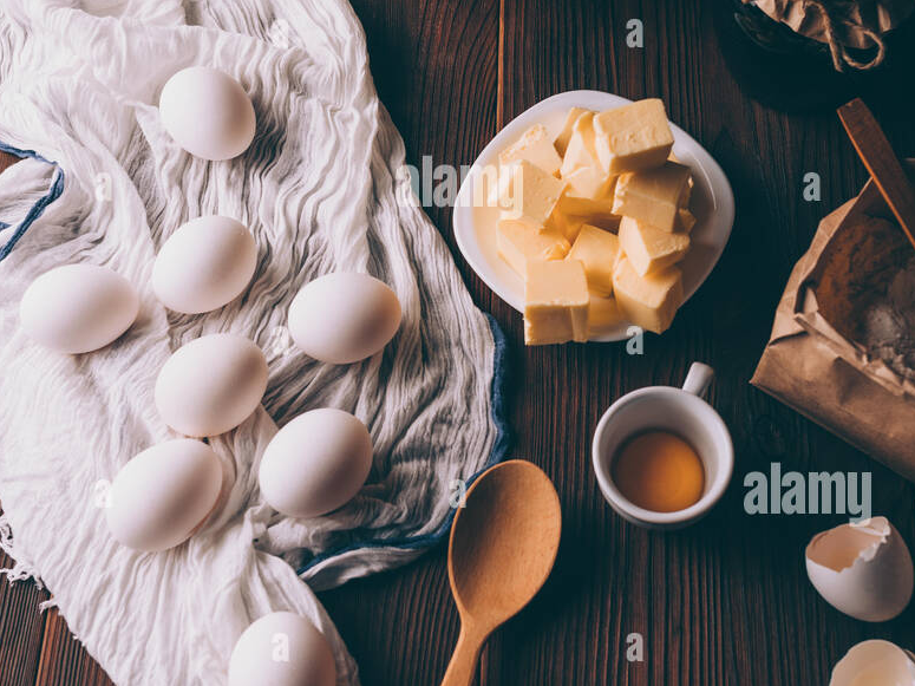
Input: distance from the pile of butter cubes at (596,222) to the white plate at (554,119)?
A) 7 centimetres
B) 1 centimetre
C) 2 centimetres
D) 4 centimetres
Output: A) 7 centimetres
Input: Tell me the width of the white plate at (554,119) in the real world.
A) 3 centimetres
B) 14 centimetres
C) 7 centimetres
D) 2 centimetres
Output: B) 14 centimetres
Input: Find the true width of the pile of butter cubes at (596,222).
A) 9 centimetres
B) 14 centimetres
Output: A) 9 centimetres
